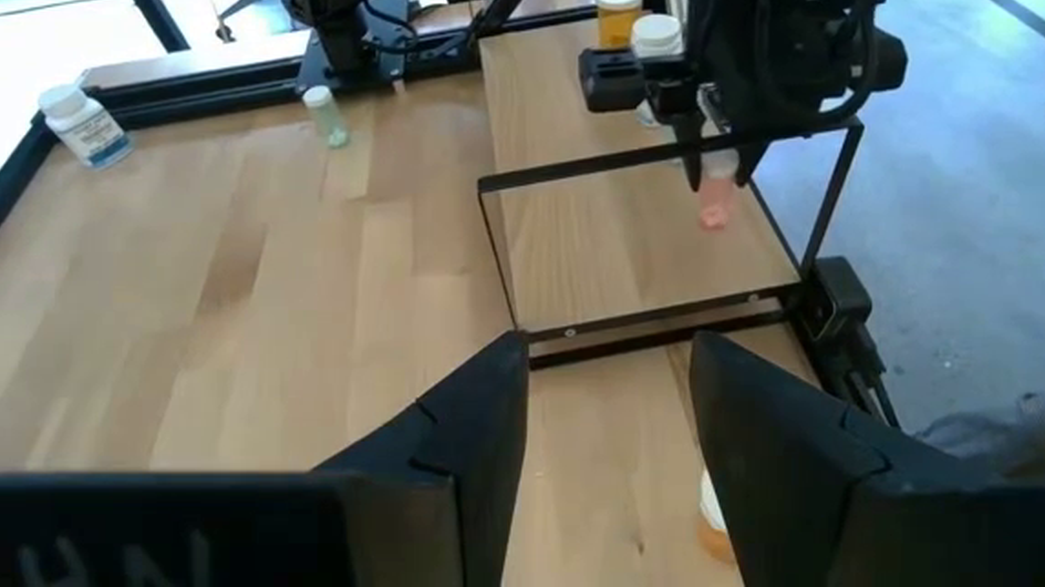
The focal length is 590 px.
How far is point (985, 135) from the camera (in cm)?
169.3
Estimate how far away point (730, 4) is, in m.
0.308
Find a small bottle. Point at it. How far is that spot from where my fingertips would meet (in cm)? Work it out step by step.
Where the fingertips would meet: pixel (610, 368), depth ≈ 11.0 cm
Small bottle: pixel (79, 119), depth ≈ 61.1 cm
Ahead = object depth - fingertip depth = 61.1 - 11.0 = 50.1 cm
Right of the fingertips ≈ -50.9 cm
Down from the fingertips ≈ -17.1 cm
Distance = √(ahead² + right² + down²) = √(50.1² + (-50.9)² + (-17.1)²) = 73.4 cm
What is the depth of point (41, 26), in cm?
248.8
